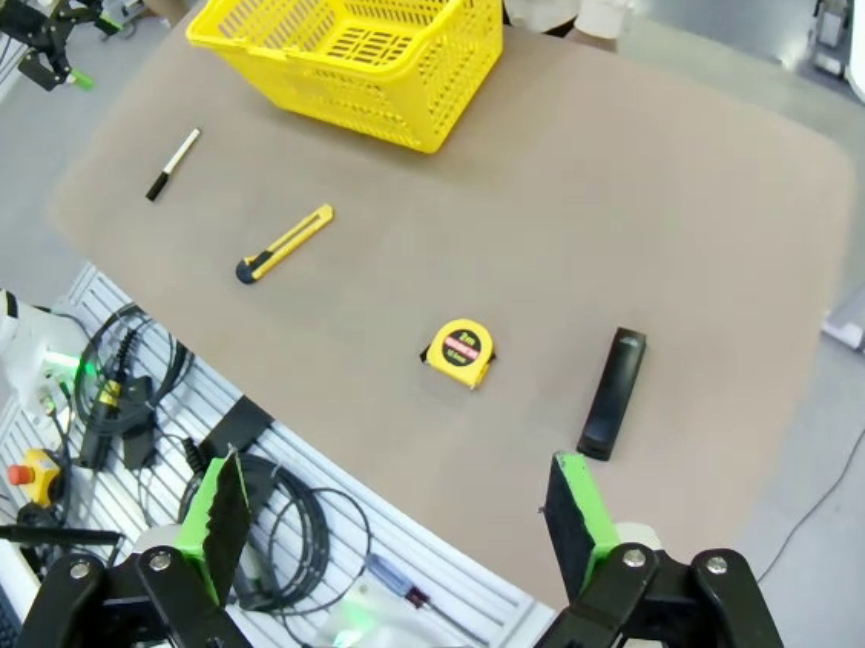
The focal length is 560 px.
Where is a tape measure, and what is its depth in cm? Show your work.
Pixel: (462, 350)
Opposite edges: (435, 334), (489, 364)
Apparent size = √((489 - 435)² + (364 - 334)²) = 62 px
True size ≈ 6.2 cm
Depth = focal length · true size / apparent size = 560 · 6.2 / 62 = 56.0 cm
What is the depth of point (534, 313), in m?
0.549
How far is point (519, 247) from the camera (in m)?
0.580
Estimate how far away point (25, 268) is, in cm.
233.4
